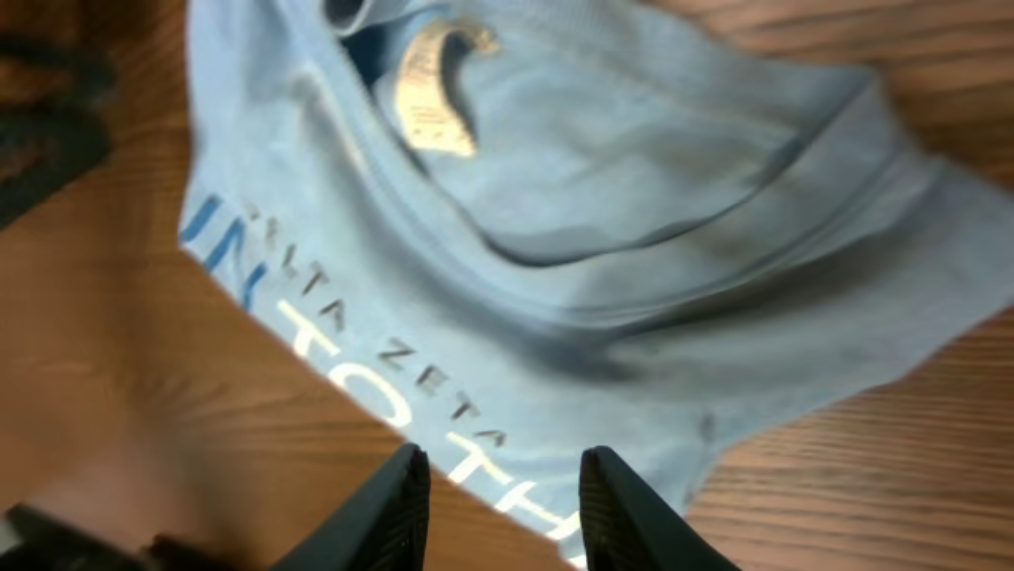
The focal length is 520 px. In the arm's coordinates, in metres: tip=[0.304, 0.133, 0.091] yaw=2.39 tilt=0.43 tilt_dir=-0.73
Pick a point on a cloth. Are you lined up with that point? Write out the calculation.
Cloth: pixel (593, 232)
Where the gripper would land: (621, 279)
Error right in the image ≈ -0.011 m
Error up in the image ≈ 0.015 m
Image right, in the arm's axes = (cos(yaw), sin(yaw)) = (cos(2.39), sin(2.39)) = (-0.731, 0.683)
Image up, in the arm's axes = (-sin(yaw), cos(yaw)) = (-0.683, -0.731)
Move = error right × image right + error up × image up = -0.011 × (-0.731, 0.683) + 0.015 × (-0.683, -0.731) = (-0.002, -0.018) m
New position = tip + move = (0.304, 0.133) + (-0.002, -0.018) = (0.302, 0.115) m
Distance to move = √((-0.002)² + (-0.018)²) = 0.018 m
Lined up (within 0.02 m)? 0.018 < 0.02, so yes
